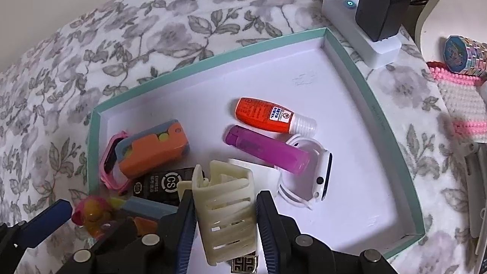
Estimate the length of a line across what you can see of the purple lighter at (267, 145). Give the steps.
Actual size ≈ 1.9 cm
Opposite edges: (262, 159), (271, 138)
Size in pixels = √((271 − 262)² + (159 − 138)²) = 23 px
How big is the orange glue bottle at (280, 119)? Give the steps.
Actual size ≈ 7.5 cm
Opposite edges: (236, 108), (316, 128)
Size in pixels = √((316 − 236)² + (128 − 108)²) = 82 px
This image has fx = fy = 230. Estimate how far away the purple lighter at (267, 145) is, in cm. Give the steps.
Distance = focal length × actual size ÷ size in pixels = 230 × 1.9 ÷ 23 = 19.0 cm
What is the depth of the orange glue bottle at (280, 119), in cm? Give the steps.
Distance = focal length × actual size ÷ size in pixels = 230 × 7.5 ÷ 82 = 21.0 cm
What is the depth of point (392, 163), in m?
0.167
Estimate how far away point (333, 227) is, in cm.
17.3
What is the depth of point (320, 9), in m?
0.269
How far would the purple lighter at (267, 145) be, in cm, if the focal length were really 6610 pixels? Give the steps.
Distance = focal length × actual size ÷ size in pixels = 6610 × 1.9 ÷ 23 = 546.0 cm
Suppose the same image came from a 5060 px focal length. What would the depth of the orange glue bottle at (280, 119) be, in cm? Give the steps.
Distance = focal length × actual size ÷ size in pixels = 5060 × 7.5 ÷ 82 = 462.8 cm
